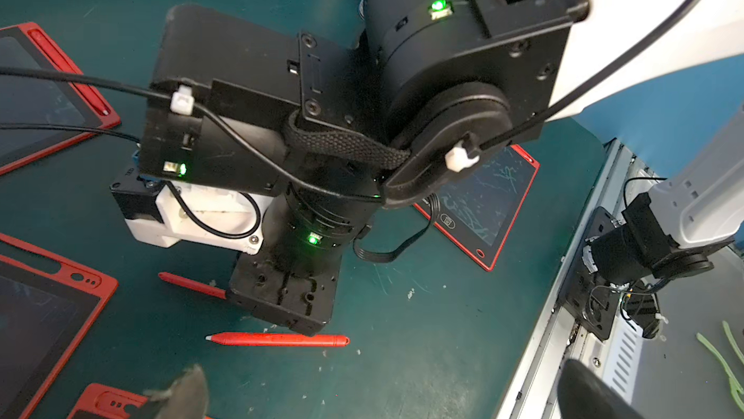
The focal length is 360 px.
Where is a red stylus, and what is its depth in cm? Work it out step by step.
Position in the image: (224, 338)
Endpoints: (206, 338), (349, 340)
Span in the image = sqrt((349 - 206)^2 + (340 - 338)^2) = 143 px
Actual span: about 11.5 cm
Depth = focal length * actual span / span in the image = 360 * 11.5 / 143 = 29.0 cm
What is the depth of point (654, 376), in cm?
42.6
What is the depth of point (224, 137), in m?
0.145
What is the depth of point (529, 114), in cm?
15.8
